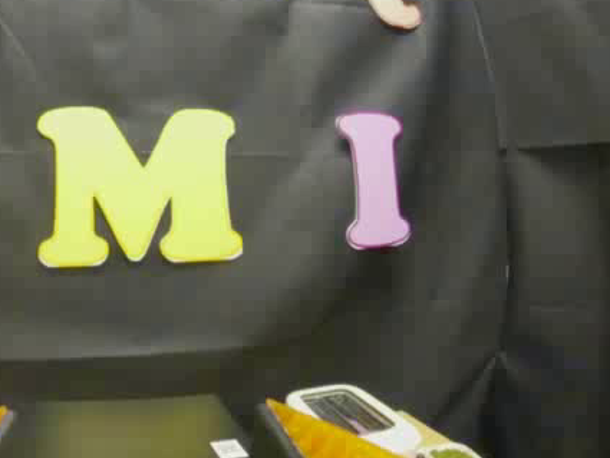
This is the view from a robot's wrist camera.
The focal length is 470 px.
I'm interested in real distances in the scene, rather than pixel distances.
- direct distance the point at (365, 448)–the point at (138, 402): 476 millimeters.
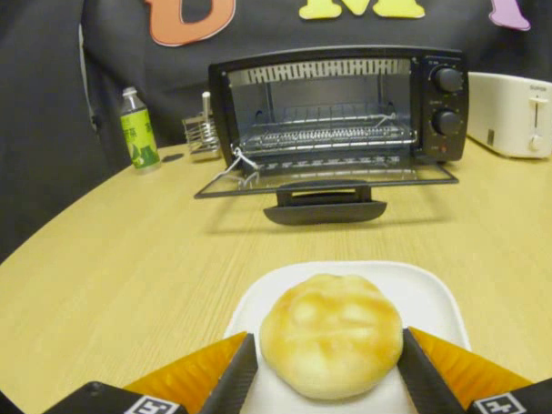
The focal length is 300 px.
- direct distance the point at (546, 347)–the point at (456, 337): 67 millimeters.
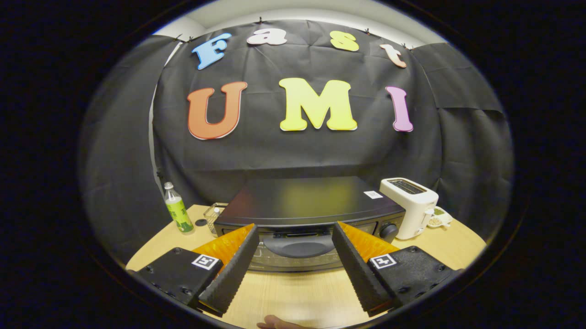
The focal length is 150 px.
- direct distance the point at (224, 126)–the point at (201, 141): 131 millimeters.
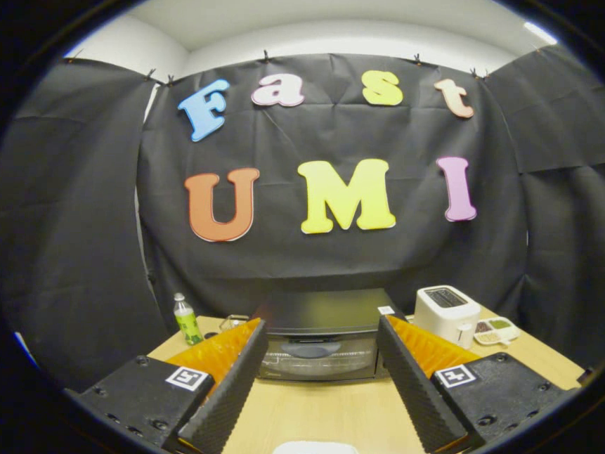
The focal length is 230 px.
- direct distance the point at (493, 181)–the point at (244, 263): 1154 millimeters.
